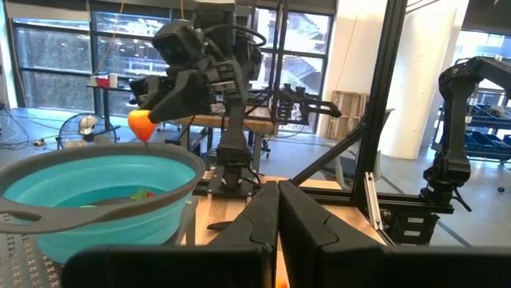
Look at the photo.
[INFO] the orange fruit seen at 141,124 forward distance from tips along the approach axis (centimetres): 18.3
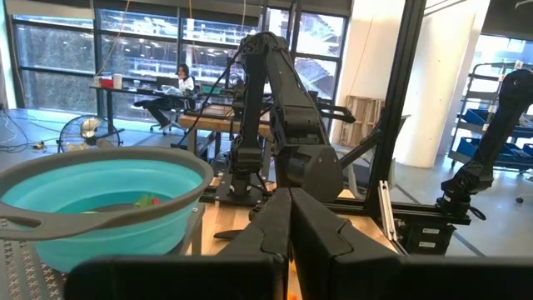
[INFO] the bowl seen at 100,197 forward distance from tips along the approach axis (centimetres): 20.3
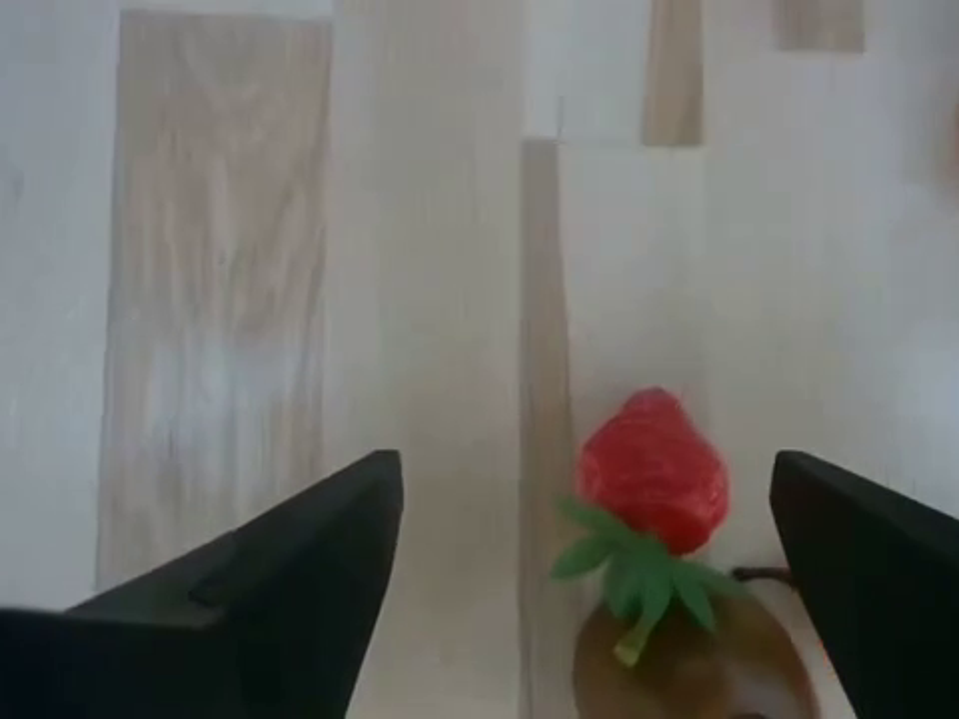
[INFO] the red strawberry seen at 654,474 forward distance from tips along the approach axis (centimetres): 1.2
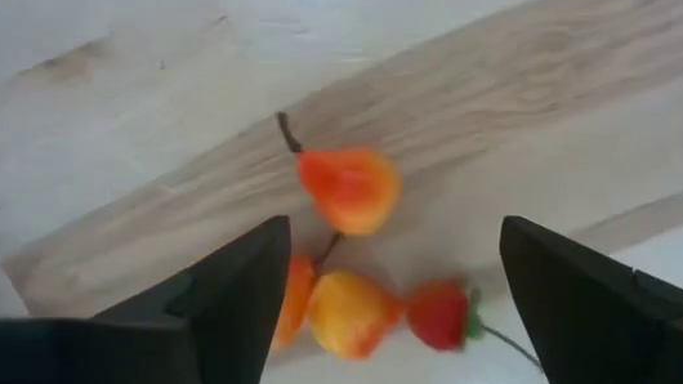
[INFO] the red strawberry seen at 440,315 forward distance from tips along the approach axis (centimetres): 2.6
